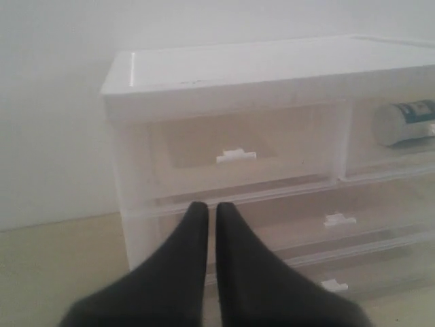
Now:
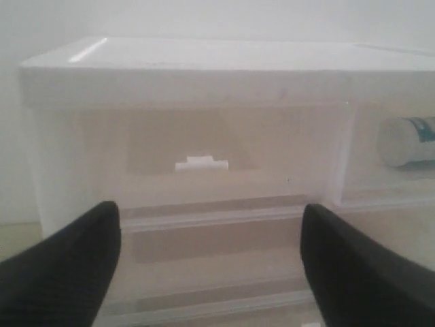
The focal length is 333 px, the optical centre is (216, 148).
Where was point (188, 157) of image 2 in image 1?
[224, 151]
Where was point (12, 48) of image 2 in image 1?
[51, 68]
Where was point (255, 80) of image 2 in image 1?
[273, 88]
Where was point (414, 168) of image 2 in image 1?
[404, 145]
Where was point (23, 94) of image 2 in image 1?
[106, 114]
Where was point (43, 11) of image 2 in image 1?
[76, 34]
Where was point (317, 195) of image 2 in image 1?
[326, 173]
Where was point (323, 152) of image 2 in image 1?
[328, 139]
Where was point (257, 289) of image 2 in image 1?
[282, 253]
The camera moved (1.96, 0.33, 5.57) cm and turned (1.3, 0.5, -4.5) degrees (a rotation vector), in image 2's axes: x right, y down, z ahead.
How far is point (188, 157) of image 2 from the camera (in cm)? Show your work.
Same point in image 1: (224, 151)
Lens distortion: small
With the camera's turn undone = (224, 151) rotated by (-1.3, -0.5, 4.5) degrees = (221, 159)
Disparity in x = 221 - 188 = 33 px
Pixels from centre = 221 - 216 = 5 px
Depth = (focal length * move right - pixels from centre * move ahead) / disparity = (333 * 1.96 - 5 * 5.57) / 33 = (652.68 - 27.85) / 33 = 624.83 / 33 = 18.9 cm
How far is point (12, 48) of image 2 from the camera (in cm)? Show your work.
Same point in image 1: (51, 68)
Lens distortion: small
With the camera's turn undone = (51, 68) rotated by (-1.3, -0.5, 4.5) degrees = (55, 63)
Disparity in x = 55 - 12 = 43 px
Pixels from centre = 55 - 216 = -161 px
Depth = (focal length * move right - pixels from centre * move ahead) / disparity = (333 * 1.96 - (-161) * 5.57) / 43 = (652.68 - (-896.77)) / 43 = 1549.45 / 43 = 36.0 cm
